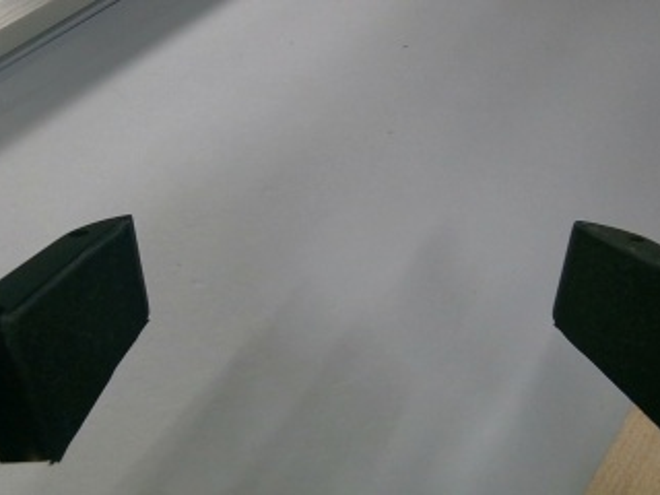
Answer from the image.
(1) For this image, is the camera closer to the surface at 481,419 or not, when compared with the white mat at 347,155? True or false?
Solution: True
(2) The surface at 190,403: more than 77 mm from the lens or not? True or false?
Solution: True
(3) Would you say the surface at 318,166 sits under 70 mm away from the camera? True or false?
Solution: False
